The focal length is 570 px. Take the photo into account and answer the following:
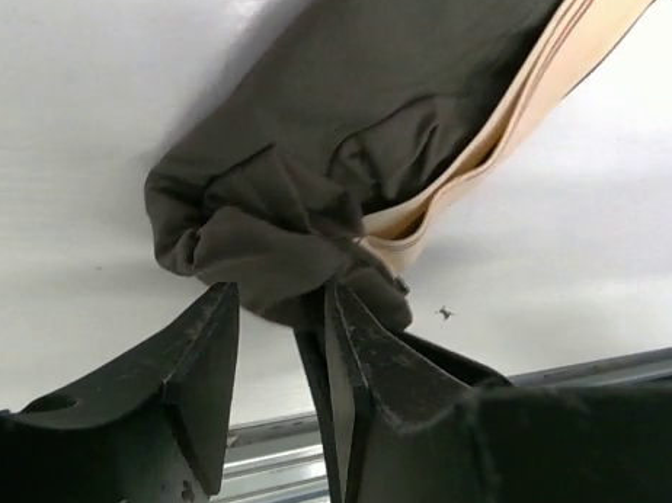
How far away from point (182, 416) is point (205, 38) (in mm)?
110

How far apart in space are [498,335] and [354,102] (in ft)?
0.666

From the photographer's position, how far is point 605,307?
1.206 feet

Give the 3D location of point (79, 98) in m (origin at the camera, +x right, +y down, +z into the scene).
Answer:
(-0.069, -0.041, 0.148)

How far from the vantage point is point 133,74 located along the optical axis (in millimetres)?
150

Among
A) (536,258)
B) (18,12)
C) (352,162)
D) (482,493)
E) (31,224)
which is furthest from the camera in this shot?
(536,258)

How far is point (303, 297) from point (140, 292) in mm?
61

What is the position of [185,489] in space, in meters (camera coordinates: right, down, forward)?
(-0.021, 0.033, 0.080)

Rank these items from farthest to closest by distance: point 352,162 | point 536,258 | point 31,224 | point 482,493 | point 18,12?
point 536,258 → point 352,162 → point 31,224 → point 18,12 → point 482,493

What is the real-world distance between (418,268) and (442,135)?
0.255 ft

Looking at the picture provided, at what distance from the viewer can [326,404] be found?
188 millimetres

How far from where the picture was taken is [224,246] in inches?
6.70

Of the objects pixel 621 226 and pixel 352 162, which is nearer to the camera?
pixel 352 162

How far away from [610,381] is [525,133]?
296mm

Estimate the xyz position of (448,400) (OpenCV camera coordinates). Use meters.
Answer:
(0.014, 0.019, 0.075)

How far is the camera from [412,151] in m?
0.198

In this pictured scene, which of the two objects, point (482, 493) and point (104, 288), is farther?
point (104, 288)

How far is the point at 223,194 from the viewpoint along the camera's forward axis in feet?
0.580

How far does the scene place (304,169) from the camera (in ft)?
0.606

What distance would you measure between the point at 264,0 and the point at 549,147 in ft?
0.468

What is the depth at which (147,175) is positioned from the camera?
173mm

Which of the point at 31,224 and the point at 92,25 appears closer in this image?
the point at 92,25

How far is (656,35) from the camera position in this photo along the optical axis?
0.221 metres
